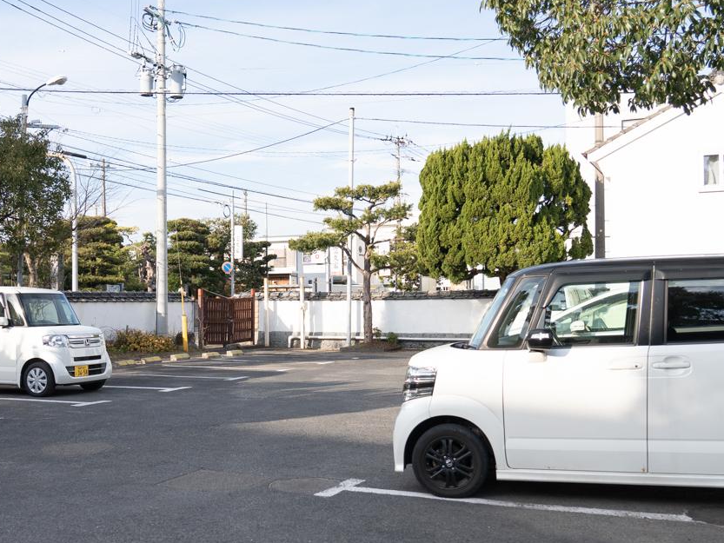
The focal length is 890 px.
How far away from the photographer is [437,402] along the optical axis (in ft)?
21.8

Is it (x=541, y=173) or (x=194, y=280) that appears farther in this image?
(x=194, y=280)

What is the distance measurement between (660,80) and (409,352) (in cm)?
2146

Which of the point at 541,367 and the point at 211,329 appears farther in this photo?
the point at 211,329

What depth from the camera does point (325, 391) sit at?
1513 cm

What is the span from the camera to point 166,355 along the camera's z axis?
2362 cm

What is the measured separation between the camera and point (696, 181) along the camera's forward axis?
2666 centimetres

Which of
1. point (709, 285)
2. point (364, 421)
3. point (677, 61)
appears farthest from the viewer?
point (364, 421)

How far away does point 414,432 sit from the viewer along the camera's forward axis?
6814 mm

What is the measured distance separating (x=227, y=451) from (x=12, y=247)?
44.2 feet

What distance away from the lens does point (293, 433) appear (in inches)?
396

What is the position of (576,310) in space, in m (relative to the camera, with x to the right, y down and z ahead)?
(1.54, 0.29, 6.60)

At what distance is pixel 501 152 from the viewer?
2868cm

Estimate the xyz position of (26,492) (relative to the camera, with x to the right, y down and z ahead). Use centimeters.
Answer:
(-268, 177, 687)

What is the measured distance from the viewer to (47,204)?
19732 millimetres

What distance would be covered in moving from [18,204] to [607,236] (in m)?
17.3

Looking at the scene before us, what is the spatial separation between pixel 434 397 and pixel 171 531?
7.10 ft

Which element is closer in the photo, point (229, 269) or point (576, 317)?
point (576, 317)

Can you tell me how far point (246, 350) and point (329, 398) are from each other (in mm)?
15642

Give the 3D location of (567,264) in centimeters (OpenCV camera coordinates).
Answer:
(149, -5, 669)

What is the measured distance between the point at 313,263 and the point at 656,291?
64.5 m

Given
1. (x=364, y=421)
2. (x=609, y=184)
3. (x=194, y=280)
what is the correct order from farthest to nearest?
(x=194, y=280) > (x=609, y=184) > (x=364, y=421)

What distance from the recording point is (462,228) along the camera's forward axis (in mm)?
28645
